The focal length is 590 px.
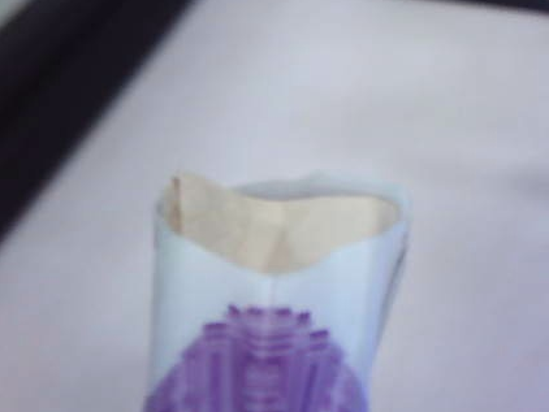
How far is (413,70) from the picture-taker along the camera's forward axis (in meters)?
0.289

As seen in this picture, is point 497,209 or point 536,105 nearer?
point 497,209

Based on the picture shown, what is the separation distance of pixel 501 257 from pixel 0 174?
0.207m

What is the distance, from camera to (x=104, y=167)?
0.913ft

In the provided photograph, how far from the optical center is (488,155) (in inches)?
9.93

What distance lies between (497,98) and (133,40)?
0.188 metres

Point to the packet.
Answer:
(271, 348)

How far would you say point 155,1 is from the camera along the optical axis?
0.325m

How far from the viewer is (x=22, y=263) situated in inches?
9.97

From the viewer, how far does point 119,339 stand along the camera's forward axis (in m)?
0.227

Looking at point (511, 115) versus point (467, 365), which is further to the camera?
point (511, 115)

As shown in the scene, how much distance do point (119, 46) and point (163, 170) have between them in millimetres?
80

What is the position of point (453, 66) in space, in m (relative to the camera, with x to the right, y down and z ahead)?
(0.089, -0.070, 0.287)

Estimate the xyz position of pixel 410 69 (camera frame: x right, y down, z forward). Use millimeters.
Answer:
(68, -69, 290)

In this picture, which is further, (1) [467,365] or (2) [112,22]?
(2) [112,22]

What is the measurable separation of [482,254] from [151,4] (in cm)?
21.9

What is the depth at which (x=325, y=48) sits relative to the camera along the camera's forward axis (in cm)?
30.7

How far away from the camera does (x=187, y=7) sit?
343mm
